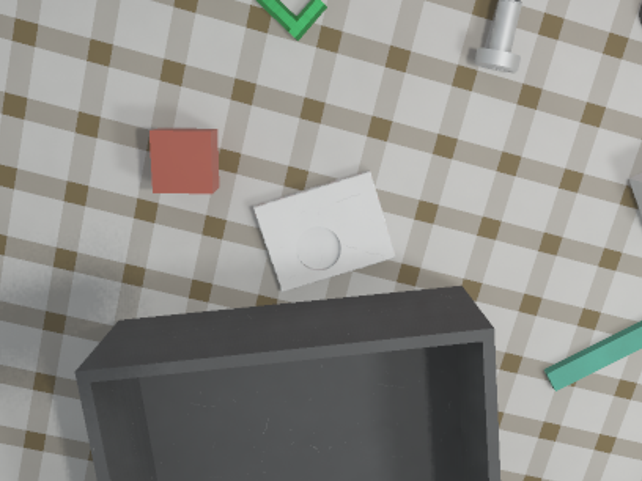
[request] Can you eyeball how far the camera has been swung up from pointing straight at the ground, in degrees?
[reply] About 11°.
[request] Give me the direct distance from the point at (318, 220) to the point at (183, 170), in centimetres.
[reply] About 7.5 cm.
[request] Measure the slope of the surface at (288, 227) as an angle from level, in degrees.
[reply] About 0°.
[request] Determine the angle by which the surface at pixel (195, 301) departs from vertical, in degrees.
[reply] About 90°.
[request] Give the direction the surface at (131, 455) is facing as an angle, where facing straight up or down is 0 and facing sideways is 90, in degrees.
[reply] About 90°.
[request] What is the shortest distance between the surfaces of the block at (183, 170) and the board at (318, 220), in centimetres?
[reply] About 2.1 cm.
